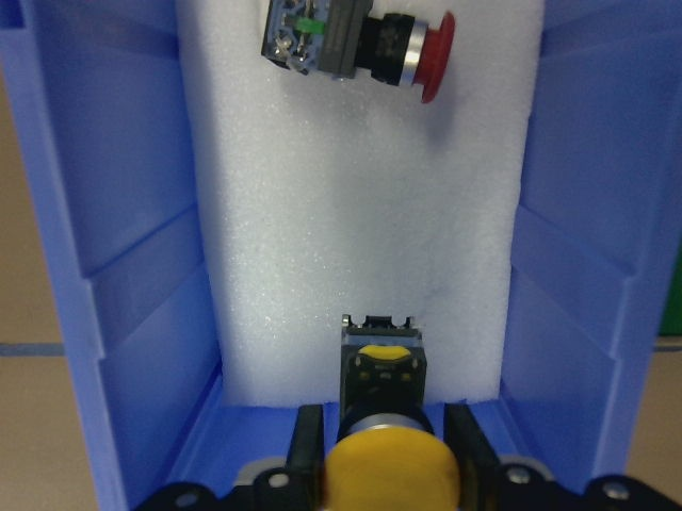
**Looking at this photo, what's the depth of the point at <128, 209>?**
around 19.7 cm

**Tell me how far it is between the point at <424, 432> and the point at <92, 43>.**
around 16.6 cm

**Which is the far one, the point at <435, 470> or the point at <501, 384>?**
the point at <501, 384>

**Find the distance between the point at <323, 219> and the camera.**
around 26.3 cm

**i need the depth for the point at <523, 340>**
around 25.4 cm

